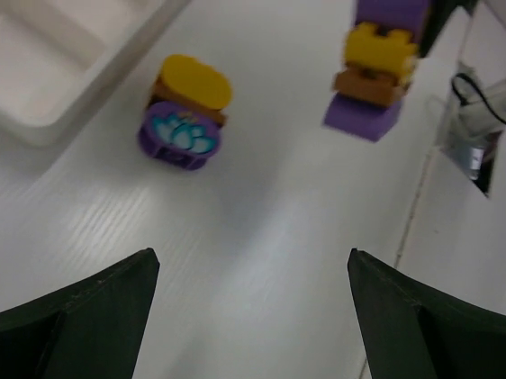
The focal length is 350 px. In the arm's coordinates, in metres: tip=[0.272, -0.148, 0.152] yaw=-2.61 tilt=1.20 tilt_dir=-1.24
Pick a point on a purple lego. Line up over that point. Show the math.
Purple lego: at (180, 137)
Spot straight below the gripper: (174, 288)
Gap right in the picture ≈ -0.009 m
Gap up in the picture ≈ 0.114 m
Picture right, in the arm's axes = (cos(yaw), sin(yaw)) = (cos(-2.61), sin(-2.61)) = (-0.862, -0.507)
Picture up, in the arm's axes = (-sin(yaw), cos(yaw)) = (0.507, -0.862)
Move = gap right * picture right + gap up * picture up = -0.009 * (-0.862, -0.507) + 0.114 * (0.507, -0.862) = (0.066, -0.094) m
New position = tip + move = (0.272, -0.148) + (0.066, -0.094) = (0.338, -0.242) m
Distance to move = sqrt(0.066^2 + (-0.094)^2) = 0.115 m
Lined up before moving (within 0.02 m)? 0.115 >= 0.02, so no
